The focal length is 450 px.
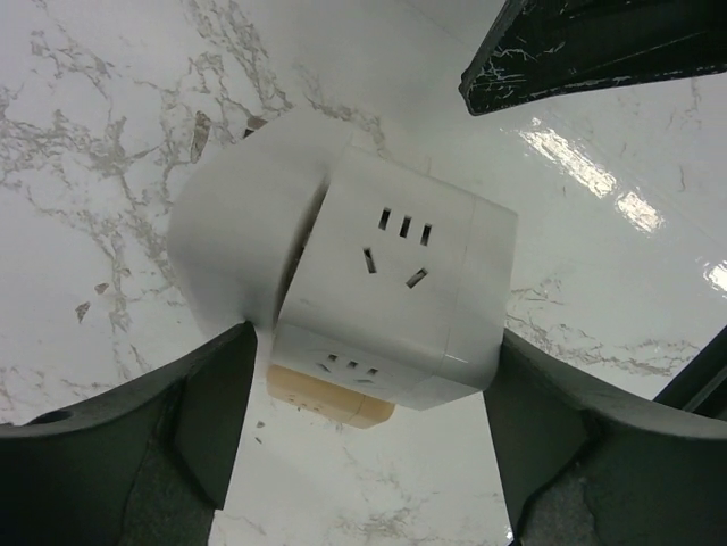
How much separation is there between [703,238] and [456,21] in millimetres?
175

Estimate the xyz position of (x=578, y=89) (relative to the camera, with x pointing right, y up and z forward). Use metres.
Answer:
(0.067, 0.060, 0.142)

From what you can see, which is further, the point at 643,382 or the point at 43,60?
the point at 643,382

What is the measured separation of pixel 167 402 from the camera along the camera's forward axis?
0.085 metres

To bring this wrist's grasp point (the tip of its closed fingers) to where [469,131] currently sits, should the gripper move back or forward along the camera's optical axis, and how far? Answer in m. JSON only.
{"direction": "forward", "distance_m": 0.078}

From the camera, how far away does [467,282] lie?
12.8 cm

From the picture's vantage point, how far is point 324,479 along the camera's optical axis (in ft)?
0.937

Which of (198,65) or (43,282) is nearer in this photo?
(198,65)

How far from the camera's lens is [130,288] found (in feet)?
0.838

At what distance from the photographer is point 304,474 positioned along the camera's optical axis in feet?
0.935

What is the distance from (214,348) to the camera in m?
0.115

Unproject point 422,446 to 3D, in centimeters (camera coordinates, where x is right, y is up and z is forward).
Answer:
(3.2, -10.7, 27.7)

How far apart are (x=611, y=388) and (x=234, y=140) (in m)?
0.208

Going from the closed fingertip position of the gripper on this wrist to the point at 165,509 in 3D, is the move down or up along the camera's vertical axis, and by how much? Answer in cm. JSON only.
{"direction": "down", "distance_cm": 2.6}

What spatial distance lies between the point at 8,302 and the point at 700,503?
32.7 cm

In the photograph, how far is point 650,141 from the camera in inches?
8.90

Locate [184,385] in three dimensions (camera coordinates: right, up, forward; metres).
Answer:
(-0.039, -0.023, 0.093)

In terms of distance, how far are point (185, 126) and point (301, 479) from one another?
0.222m

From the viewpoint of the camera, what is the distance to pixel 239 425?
12.6 centimetres

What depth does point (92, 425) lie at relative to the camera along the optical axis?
0.218 feet

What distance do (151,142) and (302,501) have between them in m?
0.236

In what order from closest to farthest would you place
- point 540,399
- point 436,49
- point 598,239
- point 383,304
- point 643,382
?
point 540,399, point 383,304, point 436,49, point 598,239, point 643,382

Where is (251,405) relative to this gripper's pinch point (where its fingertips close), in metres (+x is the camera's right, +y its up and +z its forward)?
(-0.071, -0.061, 0.123)

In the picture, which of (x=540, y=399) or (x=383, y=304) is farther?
(x=383, y=304)

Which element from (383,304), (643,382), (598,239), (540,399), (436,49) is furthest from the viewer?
(643,382)

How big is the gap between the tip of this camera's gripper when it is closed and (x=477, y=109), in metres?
0.088
